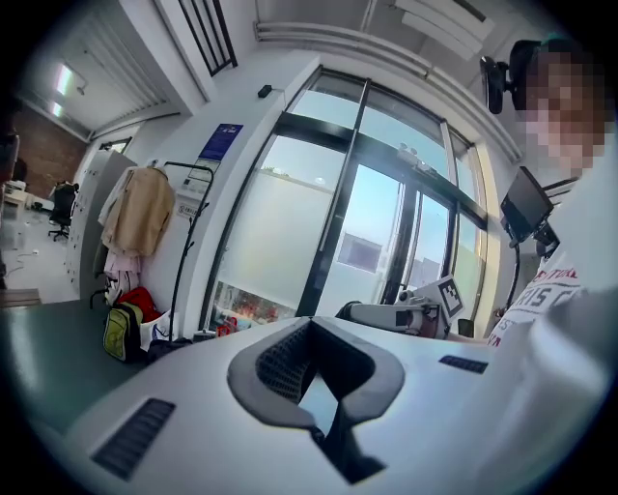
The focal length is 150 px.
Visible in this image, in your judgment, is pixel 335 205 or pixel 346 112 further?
pixel 346 112

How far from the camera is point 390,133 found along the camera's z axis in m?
1.514

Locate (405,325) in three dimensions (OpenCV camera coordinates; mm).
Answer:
(127, 104, 160)

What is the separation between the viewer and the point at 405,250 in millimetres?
1457

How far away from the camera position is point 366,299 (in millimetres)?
1409

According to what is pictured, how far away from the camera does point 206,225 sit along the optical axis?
3.498ft

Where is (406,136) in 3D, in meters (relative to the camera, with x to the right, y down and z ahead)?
(1.342, -1.540, 1.525)

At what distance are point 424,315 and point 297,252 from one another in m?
1.324

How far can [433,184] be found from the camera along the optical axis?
152.5 centimetres

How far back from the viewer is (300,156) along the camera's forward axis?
1.575m

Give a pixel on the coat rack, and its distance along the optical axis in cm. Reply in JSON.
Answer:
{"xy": [185, 247], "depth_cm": 83.8}

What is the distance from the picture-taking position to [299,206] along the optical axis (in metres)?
1.503

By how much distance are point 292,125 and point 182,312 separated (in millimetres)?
2302

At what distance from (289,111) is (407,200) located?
6.161 ft

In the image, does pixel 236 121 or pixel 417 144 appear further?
pixel 417 144

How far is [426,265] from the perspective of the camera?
1.472 metres

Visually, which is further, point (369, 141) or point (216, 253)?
point (369, 141)

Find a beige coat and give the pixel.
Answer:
[139, 208]

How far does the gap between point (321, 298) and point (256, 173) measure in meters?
1.512
